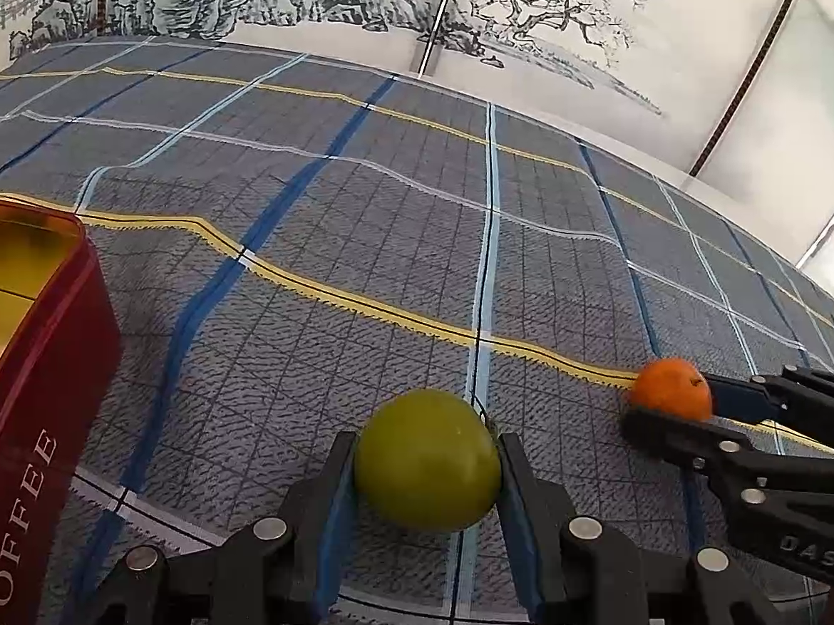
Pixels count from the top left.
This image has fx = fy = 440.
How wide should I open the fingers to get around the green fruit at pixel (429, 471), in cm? 3.4 centimeters
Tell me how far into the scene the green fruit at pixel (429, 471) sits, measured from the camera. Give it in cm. 9.5 centimeters
